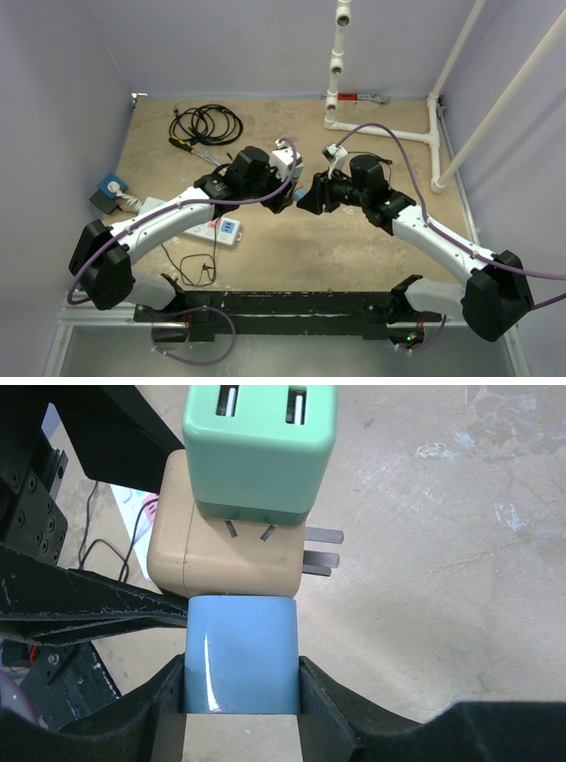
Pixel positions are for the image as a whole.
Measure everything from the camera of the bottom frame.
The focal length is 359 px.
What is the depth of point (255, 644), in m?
0.12
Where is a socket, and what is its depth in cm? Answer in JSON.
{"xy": [221, 561], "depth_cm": 12.7}
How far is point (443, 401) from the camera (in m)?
0.28
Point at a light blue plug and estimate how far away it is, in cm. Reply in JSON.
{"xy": [241, 648], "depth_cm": 12.5}
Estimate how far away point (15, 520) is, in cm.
12.6
